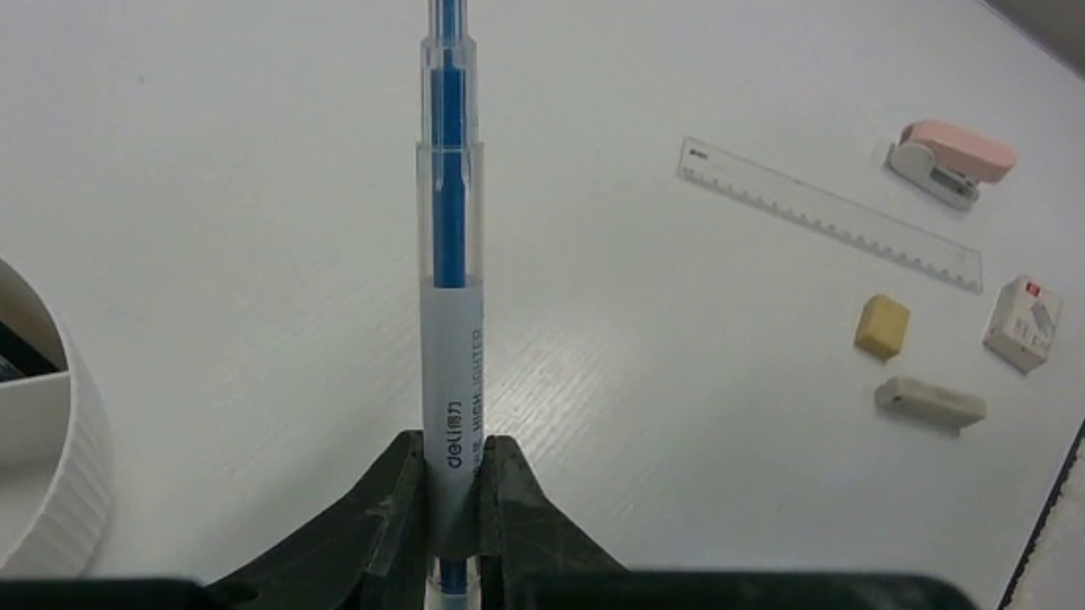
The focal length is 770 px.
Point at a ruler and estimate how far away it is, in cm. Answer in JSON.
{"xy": [830, 212], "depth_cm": 47.5}
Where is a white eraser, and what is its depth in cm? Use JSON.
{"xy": [930, 401], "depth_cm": 40.9}
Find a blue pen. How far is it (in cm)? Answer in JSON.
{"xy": [444, 203], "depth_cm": 11.4}
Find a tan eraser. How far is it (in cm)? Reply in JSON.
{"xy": [885, 324], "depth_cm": 43.2}
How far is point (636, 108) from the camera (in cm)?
47.7
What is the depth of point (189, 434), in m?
0.33
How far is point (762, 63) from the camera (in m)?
0.52
